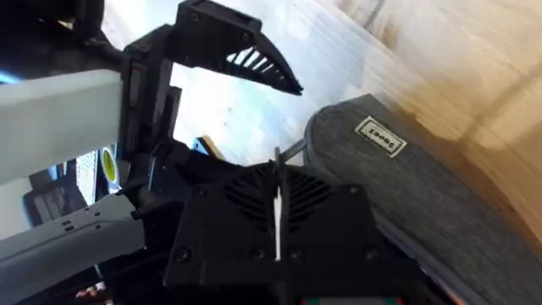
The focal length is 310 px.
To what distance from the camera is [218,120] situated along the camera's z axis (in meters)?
0.483

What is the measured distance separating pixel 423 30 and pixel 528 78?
0.278 ft

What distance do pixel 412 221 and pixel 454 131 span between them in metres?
0.095

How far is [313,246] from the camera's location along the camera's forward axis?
0.372 ft

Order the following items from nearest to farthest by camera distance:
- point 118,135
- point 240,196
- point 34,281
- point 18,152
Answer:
point 240,196
point 18,152
point 118,135
point 34,281

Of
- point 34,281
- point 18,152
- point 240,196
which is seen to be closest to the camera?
point 240,196

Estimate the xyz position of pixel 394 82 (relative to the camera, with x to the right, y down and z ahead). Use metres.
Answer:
(0.111, -0.061, 0.287)

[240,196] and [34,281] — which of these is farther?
[34,281]

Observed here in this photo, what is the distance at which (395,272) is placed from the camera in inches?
3.96

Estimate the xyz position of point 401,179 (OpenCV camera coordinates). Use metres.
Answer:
(0.094, 0.023, 0.229)

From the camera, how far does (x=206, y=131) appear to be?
51.0 cm

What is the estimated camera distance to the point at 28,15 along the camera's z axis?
226 millimetres

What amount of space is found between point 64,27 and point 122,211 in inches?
8.07

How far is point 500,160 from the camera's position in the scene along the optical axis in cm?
23.9

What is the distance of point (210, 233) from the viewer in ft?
0.400

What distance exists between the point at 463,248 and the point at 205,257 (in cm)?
17.2

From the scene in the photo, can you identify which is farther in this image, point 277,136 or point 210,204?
point 277,136

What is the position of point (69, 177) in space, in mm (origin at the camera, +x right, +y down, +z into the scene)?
(-1043, 149, 1570)

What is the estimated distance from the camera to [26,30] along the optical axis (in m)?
0.228

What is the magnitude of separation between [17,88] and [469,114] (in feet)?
1.024

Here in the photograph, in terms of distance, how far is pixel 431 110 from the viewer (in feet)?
0.881

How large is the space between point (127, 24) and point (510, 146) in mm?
690

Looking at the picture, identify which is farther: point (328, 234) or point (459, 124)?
point (459, 124)
